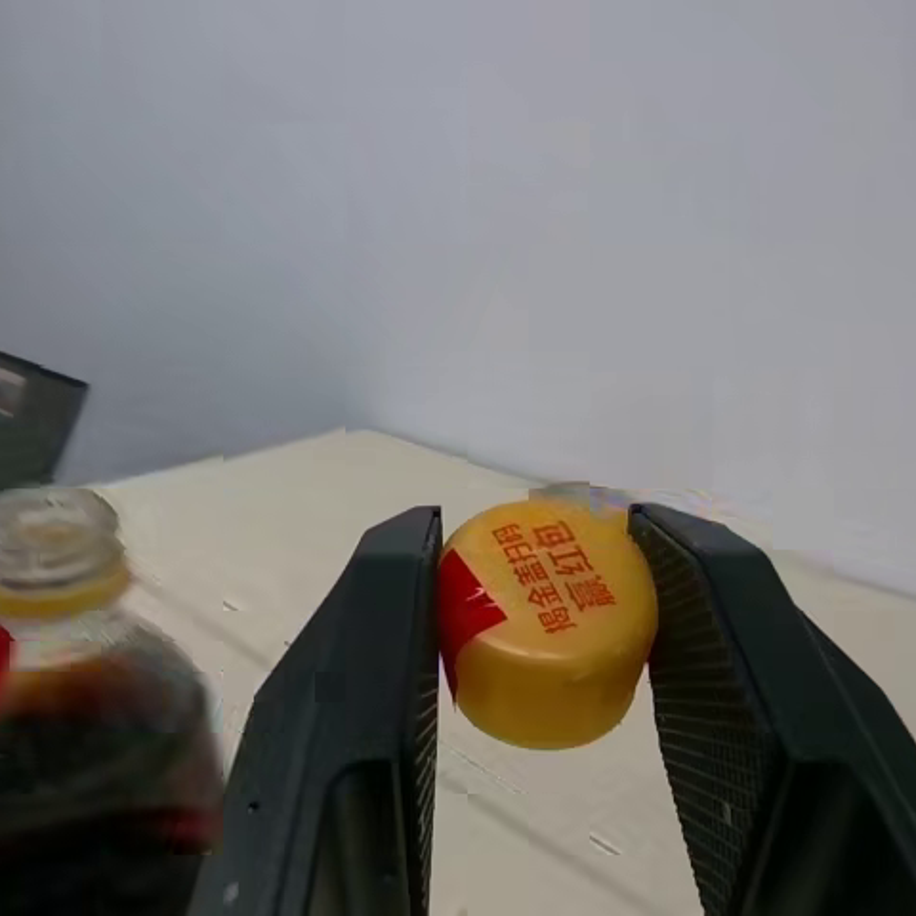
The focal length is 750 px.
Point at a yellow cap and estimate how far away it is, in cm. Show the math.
Position in the image: (546, 586)
Endpoints: (547, 499), (547, 749)
Apparent size = 749 - 499 = 250 px
Actual size: about 2.9 cm
Depth = focal length * actual size / apparent size = 750 * 2.9 / 250 = 8.7 cm
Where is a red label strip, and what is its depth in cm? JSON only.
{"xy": [470, 611], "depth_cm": 8.1}
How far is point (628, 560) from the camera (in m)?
0.086
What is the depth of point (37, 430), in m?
0.836
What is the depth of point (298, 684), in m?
0.064
